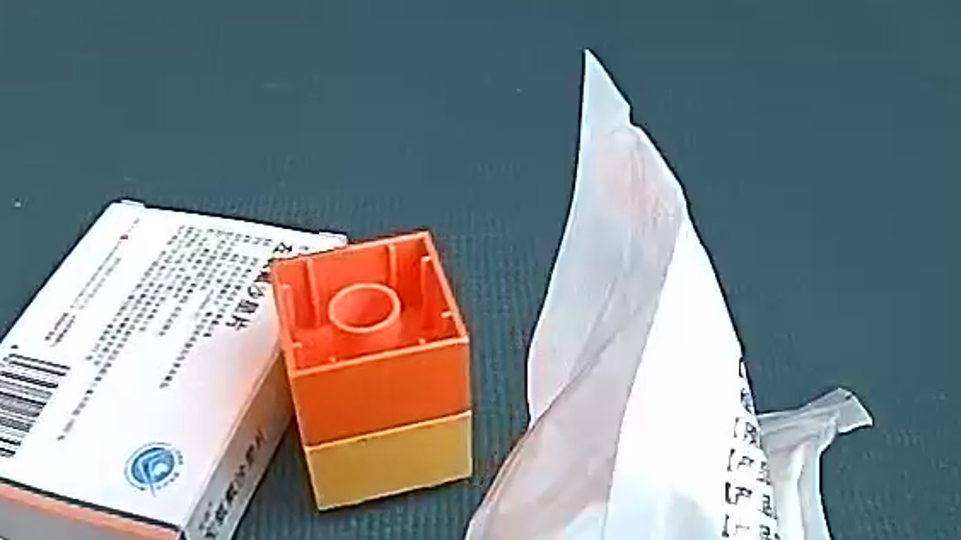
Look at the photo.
longest extent of the orange-on-yellow brick (inches)	1.9
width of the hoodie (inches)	can't see any hoodie
